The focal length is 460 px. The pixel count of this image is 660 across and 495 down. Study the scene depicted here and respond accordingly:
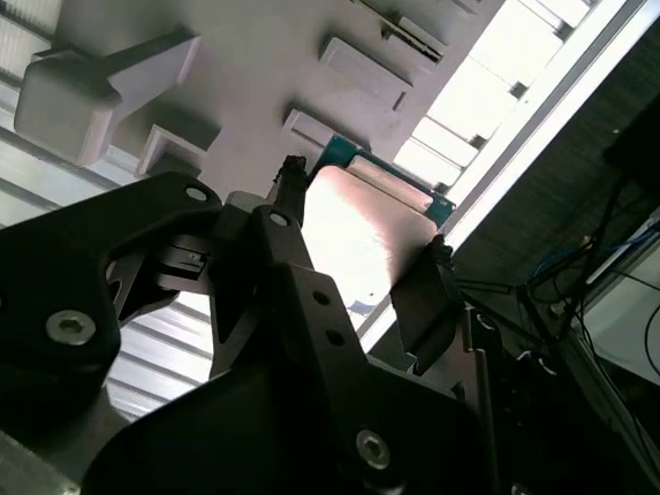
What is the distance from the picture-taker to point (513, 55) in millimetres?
282

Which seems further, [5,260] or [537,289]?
[537,289]

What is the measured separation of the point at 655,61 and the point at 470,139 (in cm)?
105.6

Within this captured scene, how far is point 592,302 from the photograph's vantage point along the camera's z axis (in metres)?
1.245

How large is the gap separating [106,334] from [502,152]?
0.986 ft

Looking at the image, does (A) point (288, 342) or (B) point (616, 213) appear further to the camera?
(B) point (616, 213)

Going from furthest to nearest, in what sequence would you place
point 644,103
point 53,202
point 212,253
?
point 644,103 → point 53,202 → point 212,253

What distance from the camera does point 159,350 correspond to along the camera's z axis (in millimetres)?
414

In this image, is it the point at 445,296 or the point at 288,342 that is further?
the point at 445,296

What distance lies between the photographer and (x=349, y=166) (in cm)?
13.3

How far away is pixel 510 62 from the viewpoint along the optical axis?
284mm

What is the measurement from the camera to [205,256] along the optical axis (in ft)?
0.353

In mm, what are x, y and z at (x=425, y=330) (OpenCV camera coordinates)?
(28, 24, 133)

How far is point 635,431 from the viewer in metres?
1.019

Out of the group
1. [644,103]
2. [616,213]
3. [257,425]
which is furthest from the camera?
[616,213]

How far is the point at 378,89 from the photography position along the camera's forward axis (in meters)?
0.276

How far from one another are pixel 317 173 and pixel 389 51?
17.5cm

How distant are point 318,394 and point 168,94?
27.2 centimetres

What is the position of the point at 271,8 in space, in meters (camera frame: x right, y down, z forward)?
(-0.034, -0.138, 0.264)

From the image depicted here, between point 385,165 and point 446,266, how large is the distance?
0.121 ft

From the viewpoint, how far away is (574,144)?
3.821ft

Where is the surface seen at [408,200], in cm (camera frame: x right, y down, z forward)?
(2.4, -1.4, 13.9)
